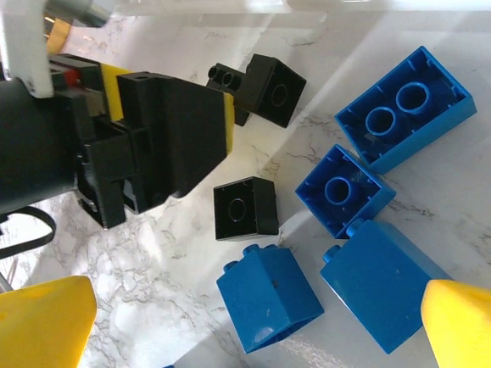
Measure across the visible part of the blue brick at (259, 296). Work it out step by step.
True size ≈ 4.2 cm
Edge pixels: (229, 313), (302, 272)
Size in the image = √((302 − 229)² + (313 − 272)²) = 84 px
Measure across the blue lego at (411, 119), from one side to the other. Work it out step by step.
True size ≈ 3.5 cm
Edge pixels: (382, 78), (428, 144)
Size in the image = √((428 − 382)² + (144 − 78)²) = 80 px
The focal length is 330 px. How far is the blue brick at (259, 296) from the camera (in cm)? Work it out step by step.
Depth = focal length × true size / size in the image = 330 × 4.2 / 84 = 16.5 cm
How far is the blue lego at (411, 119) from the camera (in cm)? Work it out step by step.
Depth = focal length × true size / size in the image = 330 × 3.5 / 80 = 14.4 cm
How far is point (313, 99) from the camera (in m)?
0.20
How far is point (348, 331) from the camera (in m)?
0.16
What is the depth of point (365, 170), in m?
0.14
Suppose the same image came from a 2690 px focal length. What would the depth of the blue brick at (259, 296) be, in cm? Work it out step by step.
Depth = focal length × true size / size in the image = 2690 × 4.2 / 84 = 134.5 cm
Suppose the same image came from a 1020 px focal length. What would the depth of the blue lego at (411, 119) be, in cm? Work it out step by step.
Depth = focal length × true size / size in the image = 1020 × 3.5 / 80 = 44.6 cm
